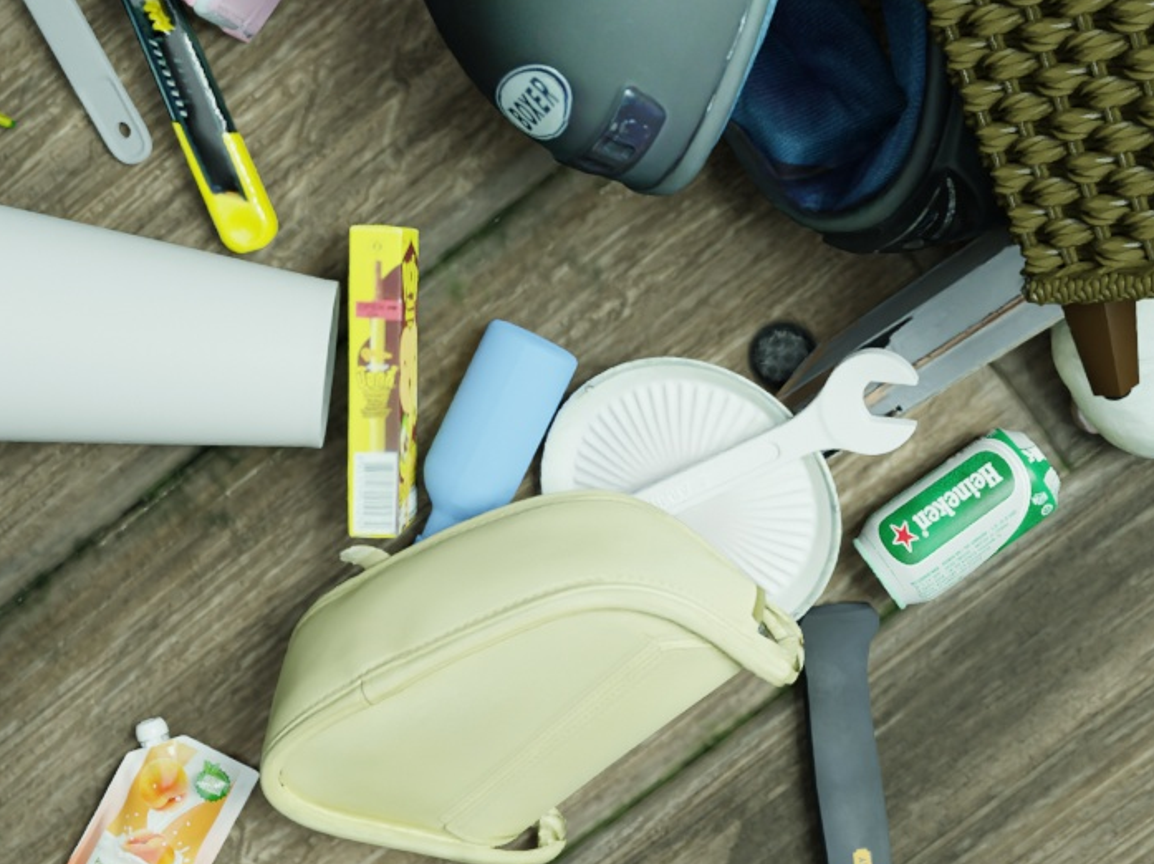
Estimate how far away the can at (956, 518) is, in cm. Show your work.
Edge pixels: (875, 576), (1043, 453)
Physical size: about 10.5 cm
Size in the image = sqrt((1043 - 875)^2 + (576 - 453)^2) = 208 px
Focal length: about 1520 px
Distance = focal length * physical size / size in the image = 1520 * 10.5 / 208 = 76.7 cm
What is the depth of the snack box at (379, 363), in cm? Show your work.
Edge pixels: (383, 224), (383, 539)
Physical size: about 15.5 cm
Size in the image = 539 - 224 = 315 px
Distance = focal length * physical size / size in the image = 1520 * 15.5 / 315 = 74.8 cm
